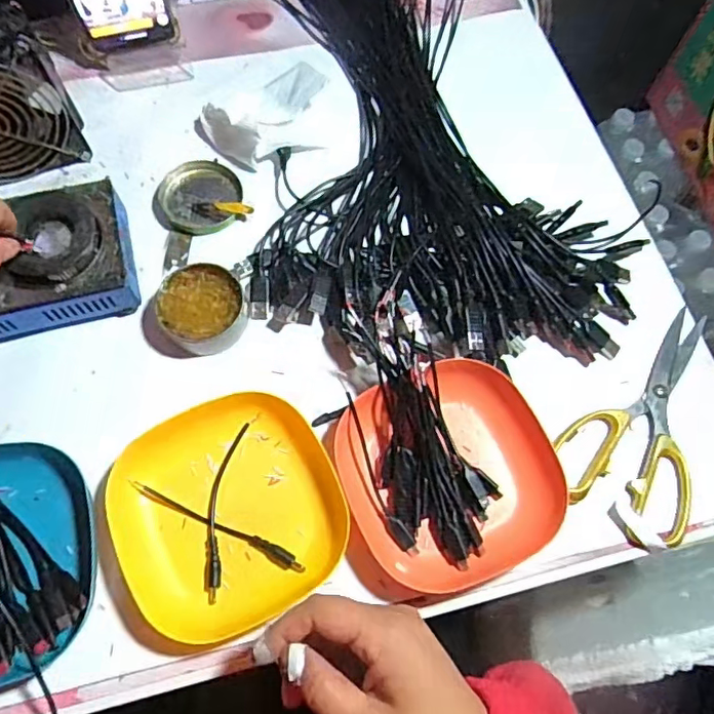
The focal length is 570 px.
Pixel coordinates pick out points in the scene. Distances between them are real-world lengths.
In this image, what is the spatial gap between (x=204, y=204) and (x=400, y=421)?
0.243 meters

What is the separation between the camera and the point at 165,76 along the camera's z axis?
52.6cm

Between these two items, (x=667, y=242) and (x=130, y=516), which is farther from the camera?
(x=667, y=242)

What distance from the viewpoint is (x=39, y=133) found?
17.78 inches

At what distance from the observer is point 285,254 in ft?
1.497

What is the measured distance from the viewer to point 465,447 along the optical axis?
0.412m

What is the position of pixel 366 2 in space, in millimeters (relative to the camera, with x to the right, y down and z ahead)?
(9, -329, 532)

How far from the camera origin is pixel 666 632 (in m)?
0.441

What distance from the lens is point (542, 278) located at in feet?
1.438

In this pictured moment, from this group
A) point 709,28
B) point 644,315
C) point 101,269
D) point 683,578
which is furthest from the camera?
point 709,28

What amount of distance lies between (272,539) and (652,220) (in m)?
0.732

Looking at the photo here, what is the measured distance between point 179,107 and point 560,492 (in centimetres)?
45.1

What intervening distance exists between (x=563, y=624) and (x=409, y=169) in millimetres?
415

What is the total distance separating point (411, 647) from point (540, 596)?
35.2 cm

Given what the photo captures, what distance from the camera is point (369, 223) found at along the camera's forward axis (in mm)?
453

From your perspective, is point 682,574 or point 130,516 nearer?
point 130,516

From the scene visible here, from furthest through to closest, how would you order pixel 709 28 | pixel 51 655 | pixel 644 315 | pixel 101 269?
pixel 709 28 → pixel 644 315 → pixel 101 269 → pixel 51 655

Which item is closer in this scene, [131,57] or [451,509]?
[451,509]

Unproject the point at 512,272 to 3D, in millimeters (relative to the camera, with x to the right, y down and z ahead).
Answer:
(117, -64, 431)

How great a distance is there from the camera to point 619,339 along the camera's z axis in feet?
1.478

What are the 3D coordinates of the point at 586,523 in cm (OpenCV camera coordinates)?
(16.5, 12.0, 41.3)

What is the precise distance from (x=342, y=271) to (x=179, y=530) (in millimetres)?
218

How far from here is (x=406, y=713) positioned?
0.278 metres
